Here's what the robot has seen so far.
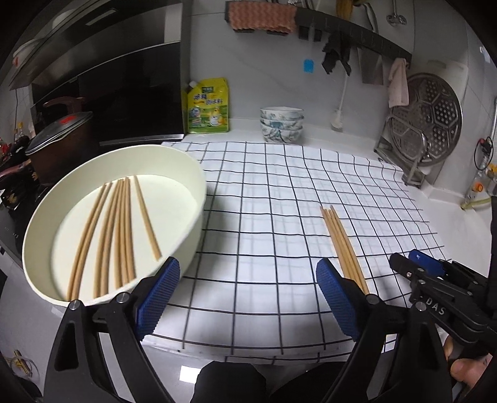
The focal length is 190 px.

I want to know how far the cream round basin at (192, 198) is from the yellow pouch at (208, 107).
roughly 14.6 inches

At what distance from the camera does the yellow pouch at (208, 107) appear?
roughly 19.8 inches

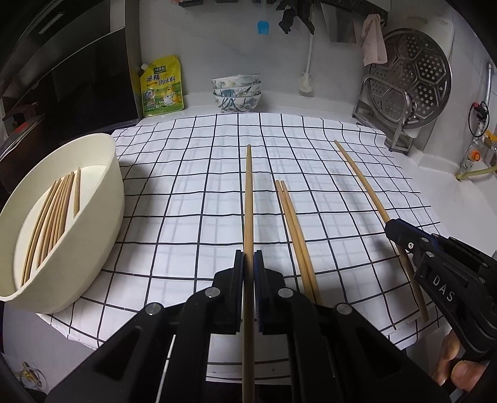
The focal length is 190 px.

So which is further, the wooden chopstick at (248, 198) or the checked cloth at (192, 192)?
the checked cloth

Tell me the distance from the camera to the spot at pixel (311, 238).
roughly 7.8 inches

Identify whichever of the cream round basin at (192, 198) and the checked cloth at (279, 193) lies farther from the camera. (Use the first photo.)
the checked cloth

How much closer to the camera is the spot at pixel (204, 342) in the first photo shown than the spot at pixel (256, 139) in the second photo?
7.6 inches

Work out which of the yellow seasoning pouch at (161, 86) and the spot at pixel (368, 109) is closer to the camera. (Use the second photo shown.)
the yellow seasoning pouch at (161, 86)

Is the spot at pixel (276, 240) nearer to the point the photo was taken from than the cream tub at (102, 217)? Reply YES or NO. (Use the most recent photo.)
NO

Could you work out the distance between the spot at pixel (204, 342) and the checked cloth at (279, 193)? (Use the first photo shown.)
roughly 10.3 inches

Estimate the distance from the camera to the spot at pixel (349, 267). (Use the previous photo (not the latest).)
roughly 8.6 inches

